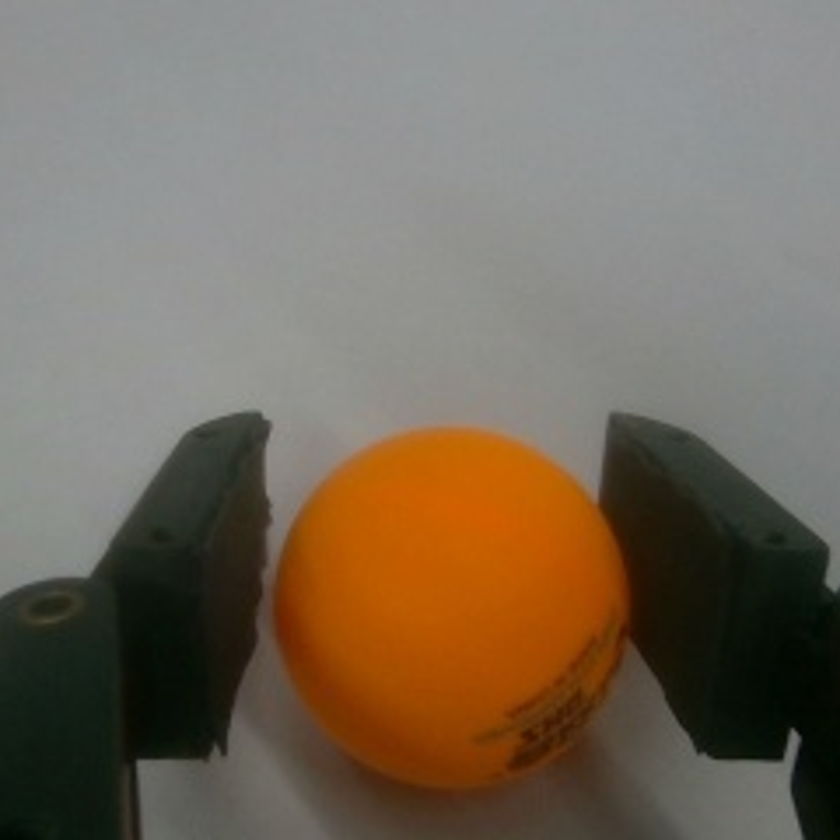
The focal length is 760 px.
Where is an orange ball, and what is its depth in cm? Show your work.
Position in the image: (449, 607)
Edge pixels: (347, 753), (548, 463)
Apparent size = sqrt((548 - 347)^2 + (753 - 463)^2) = 353 px
Physical size: about 3.6 cm
Depth = focal length * physical size / apparent size = 760 * 3.6 / 353 = 7.8 cm
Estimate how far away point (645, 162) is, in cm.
15.8
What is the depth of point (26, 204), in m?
0.151
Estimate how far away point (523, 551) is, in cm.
7.6
